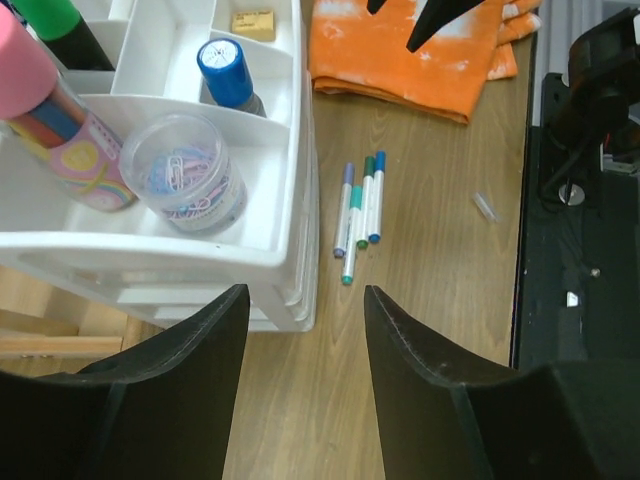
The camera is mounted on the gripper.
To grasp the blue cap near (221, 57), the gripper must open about 2.6 centimeters.
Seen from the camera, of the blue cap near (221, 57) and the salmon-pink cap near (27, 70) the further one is the blue cap.
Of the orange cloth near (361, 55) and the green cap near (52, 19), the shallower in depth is the green cap.
